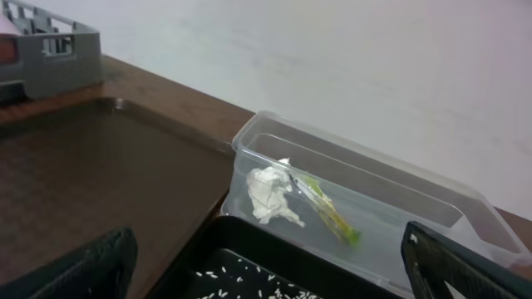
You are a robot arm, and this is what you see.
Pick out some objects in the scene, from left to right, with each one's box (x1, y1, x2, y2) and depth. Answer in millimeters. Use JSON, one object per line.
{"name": "gray plastic basket", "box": [0, 0, 102, 100], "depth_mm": 454}
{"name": "brown tray", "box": [0, 99, 232, 298], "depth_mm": 317}
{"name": "black tray", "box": [147, 216, 400, 299], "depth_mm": 287}
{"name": "clear plastic container", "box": [222, 112, 531, 297], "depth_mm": 390}
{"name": "crumpled white tissue", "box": [246, 167, 305, 227], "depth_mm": 306}

